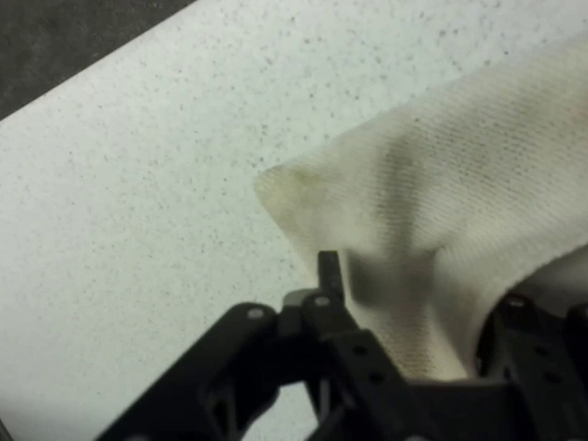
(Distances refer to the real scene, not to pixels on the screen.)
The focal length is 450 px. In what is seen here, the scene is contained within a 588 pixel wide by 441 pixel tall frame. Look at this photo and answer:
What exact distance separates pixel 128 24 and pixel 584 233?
1558mm

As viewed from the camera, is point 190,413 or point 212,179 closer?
point 190,413

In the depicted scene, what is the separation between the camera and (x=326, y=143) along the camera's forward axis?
178 millimetres

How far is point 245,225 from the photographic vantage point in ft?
0.726

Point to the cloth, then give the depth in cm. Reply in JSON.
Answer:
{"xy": [528, 140], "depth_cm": 12.8}

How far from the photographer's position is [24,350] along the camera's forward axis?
43.5cm

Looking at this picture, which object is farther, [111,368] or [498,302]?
[111,368]

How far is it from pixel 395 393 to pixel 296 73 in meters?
0.130

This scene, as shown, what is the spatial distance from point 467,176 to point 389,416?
8.9cm

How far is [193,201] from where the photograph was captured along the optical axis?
0.766ft

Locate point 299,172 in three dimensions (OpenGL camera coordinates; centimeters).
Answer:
(0.2, 1.9, -17.6)

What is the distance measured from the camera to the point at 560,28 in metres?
0.128

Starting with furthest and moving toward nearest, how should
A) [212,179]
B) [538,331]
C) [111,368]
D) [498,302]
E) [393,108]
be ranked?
[111,368] → [212,179] → [393,108] → [498,302] → [538,331]

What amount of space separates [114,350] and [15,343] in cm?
16.9

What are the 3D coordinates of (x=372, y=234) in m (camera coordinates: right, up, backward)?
(0.028, -0.005, -0.159)

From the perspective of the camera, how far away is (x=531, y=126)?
126mm

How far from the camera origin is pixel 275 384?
12.0cm

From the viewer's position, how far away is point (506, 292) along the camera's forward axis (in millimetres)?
127
